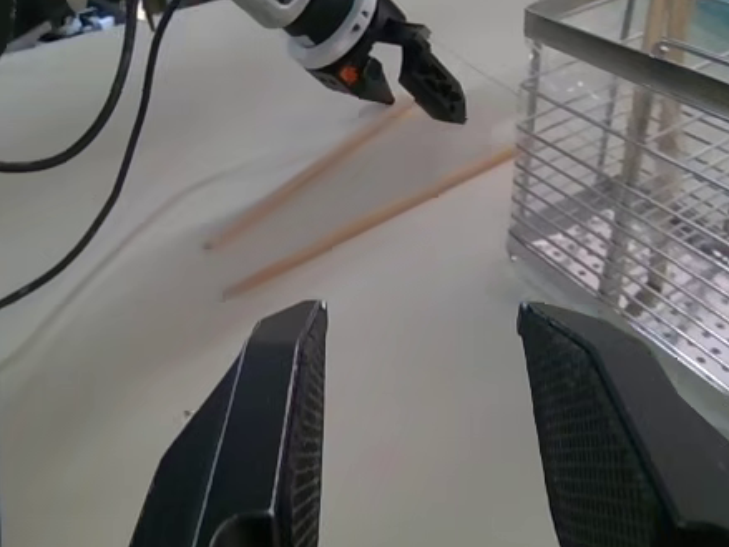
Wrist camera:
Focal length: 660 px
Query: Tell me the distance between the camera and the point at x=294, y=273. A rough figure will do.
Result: 37 cm
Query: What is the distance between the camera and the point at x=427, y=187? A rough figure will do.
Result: 42 cm
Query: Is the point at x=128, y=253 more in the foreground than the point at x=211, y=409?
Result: nope
